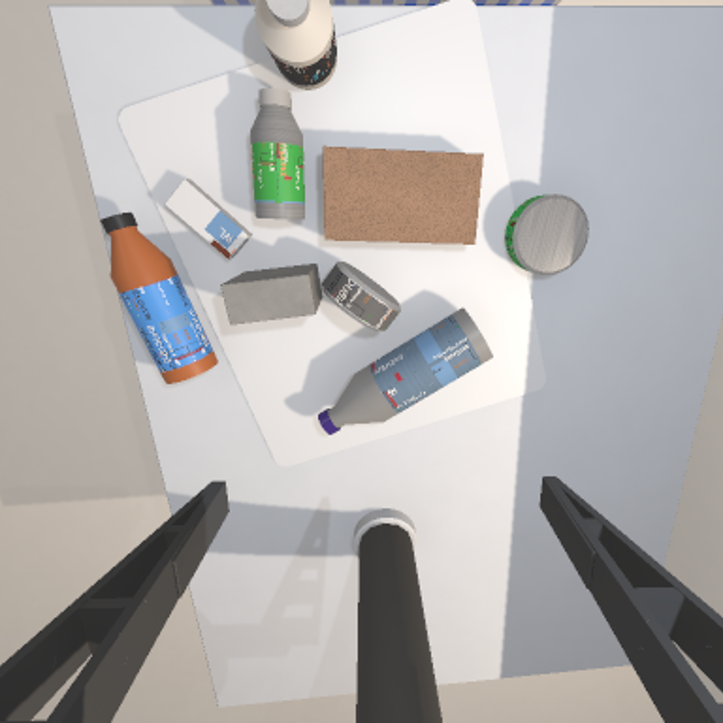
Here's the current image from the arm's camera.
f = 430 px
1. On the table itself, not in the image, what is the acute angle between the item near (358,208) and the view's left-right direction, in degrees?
0
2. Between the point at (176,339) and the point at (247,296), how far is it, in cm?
10.9
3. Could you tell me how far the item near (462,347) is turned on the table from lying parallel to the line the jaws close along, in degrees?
32
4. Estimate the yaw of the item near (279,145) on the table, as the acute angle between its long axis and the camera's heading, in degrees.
2
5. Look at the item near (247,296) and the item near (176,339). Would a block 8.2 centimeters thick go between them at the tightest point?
no
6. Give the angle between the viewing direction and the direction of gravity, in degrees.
19
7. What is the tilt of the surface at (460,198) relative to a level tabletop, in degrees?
0
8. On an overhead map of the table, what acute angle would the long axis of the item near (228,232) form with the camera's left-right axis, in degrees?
43
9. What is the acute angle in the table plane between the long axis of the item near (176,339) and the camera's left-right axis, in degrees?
72
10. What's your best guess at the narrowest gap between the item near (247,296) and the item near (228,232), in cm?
1.9
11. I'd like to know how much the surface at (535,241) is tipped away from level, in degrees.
0
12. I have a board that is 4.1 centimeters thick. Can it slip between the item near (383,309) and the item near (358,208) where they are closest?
no
